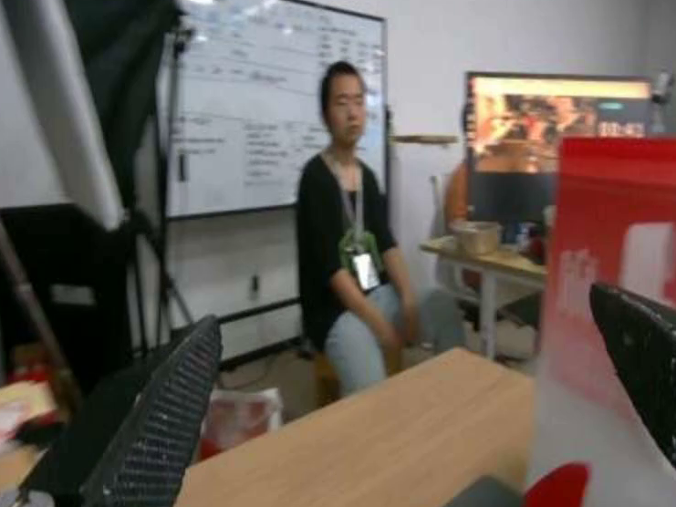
distance camera to the surface at (59, 147): 105 centimetres
foreground pick, the surface at (335, 323) vs the surface at (87, 289): the surface at (335, 323)
the surface at (589, 270) distance to camera: 34 centimetres
